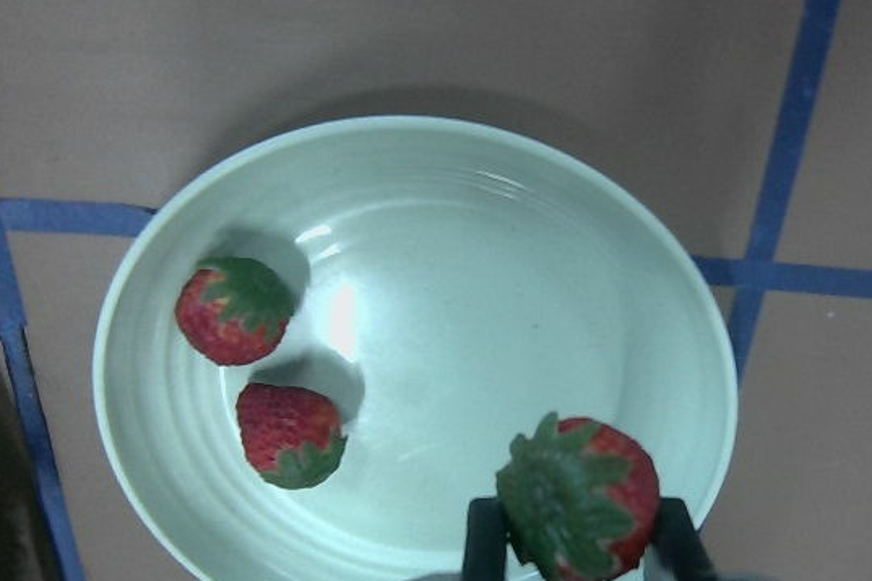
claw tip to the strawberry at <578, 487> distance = 2.8cm.
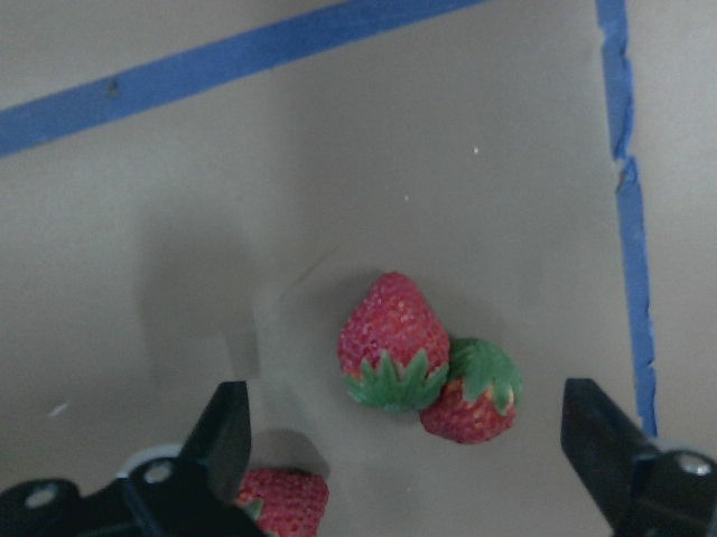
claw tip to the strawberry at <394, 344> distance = 2.6cm.
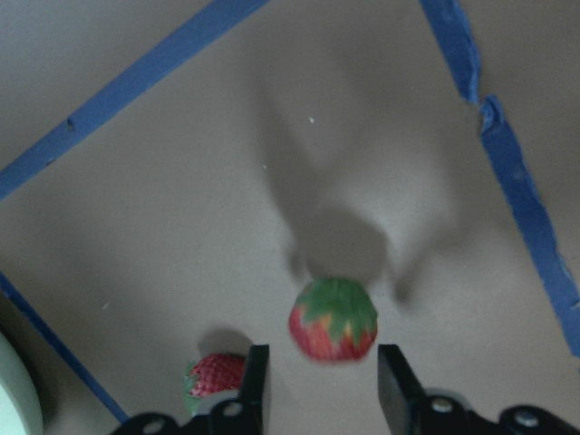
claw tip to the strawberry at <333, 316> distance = 2.7cm.
